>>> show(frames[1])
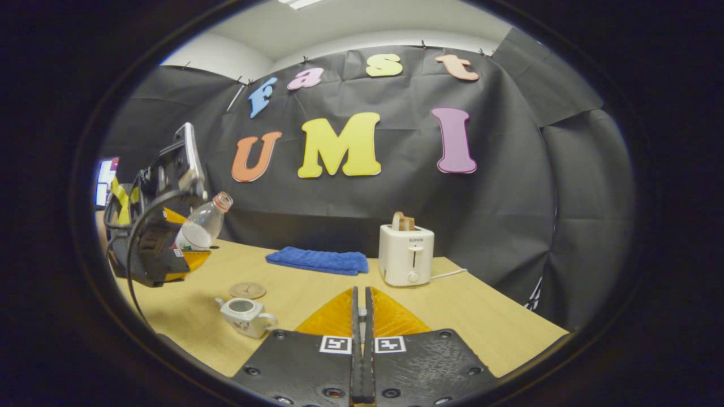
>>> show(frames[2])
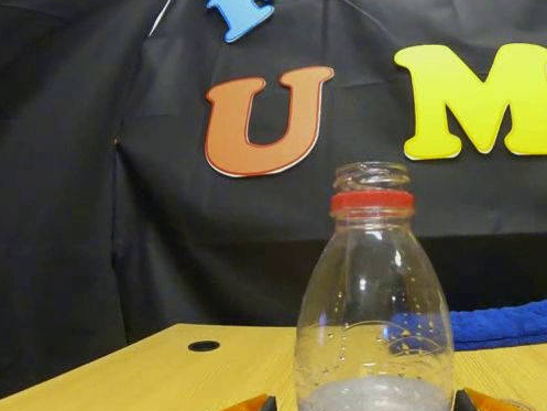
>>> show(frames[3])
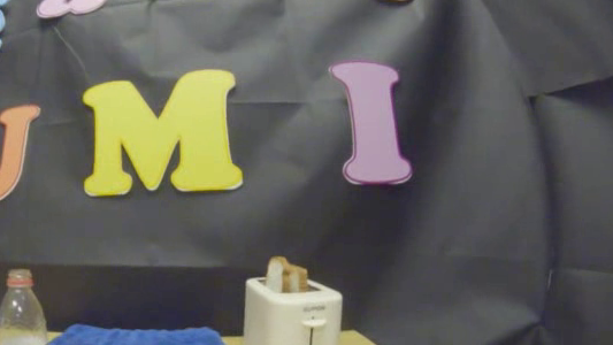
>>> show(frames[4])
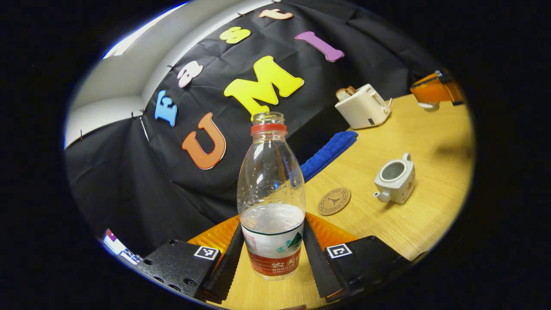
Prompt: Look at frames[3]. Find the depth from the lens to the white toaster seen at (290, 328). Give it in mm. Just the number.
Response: 535

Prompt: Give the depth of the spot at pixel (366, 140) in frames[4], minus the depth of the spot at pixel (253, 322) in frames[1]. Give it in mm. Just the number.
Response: 240

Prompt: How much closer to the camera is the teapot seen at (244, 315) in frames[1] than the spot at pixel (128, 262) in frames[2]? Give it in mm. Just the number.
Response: 559

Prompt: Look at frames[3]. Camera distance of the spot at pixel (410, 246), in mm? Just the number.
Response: 835

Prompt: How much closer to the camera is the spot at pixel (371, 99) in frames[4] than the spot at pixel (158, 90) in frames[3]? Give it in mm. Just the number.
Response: 486

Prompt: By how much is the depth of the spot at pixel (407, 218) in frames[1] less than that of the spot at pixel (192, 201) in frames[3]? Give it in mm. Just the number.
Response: 239

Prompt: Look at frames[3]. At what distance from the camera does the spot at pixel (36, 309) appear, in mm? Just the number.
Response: 317

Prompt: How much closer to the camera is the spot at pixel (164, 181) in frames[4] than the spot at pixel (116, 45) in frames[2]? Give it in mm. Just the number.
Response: 172

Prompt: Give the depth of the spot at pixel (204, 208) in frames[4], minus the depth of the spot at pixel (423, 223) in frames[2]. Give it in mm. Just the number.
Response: 139

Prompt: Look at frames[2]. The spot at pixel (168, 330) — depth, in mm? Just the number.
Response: 618

